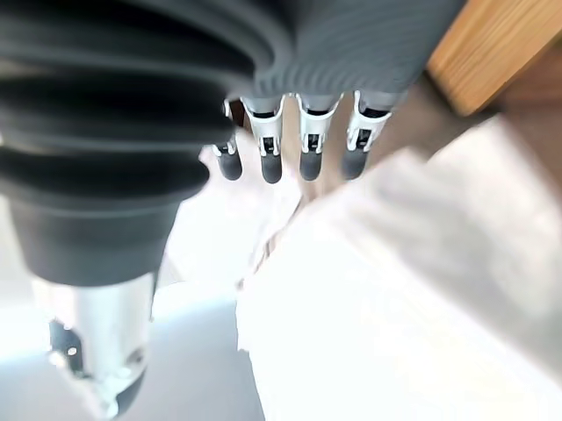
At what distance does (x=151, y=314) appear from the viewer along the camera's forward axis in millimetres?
81

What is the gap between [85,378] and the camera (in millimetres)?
76

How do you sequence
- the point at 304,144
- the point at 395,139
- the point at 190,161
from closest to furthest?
the point at 190,161 → the point at 304,144 → the point at 395,139

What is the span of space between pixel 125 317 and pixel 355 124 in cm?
12.2

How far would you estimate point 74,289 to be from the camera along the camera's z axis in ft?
0.212

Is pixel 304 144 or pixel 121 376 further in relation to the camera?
pixel 304 144

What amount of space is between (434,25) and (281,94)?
0.039m

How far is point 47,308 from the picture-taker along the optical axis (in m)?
0.072

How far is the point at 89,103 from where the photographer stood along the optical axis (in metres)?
0.047

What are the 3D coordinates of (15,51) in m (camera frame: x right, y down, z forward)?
(-0.038, -0.026, 0.041)

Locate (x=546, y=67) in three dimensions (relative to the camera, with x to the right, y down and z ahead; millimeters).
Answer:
(361, -203, 350)

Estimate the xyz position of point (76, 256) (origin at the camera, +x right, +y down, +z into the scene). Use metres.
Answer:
(-0.041, 0.007, 0.060)

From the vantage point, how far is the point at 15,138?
4.9 centimetres

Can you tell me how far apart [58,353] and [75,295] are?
2.1cm

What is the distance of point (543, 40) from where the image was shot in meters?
0.303

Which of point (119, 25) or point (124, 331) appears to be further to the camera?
point (124, 331)

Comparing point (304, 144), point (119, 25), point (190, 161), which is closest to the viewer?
point (119, 25)

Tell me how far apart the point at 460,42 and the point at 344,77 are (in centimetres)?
46.1

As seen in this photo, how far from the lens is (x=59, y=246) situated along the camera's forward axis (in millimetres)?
59

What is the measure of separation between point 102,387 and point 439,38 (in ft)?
0.419

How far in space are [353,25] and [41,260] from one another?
84 millimetres

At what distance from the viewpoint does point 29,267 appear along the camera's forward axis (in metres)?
0.063
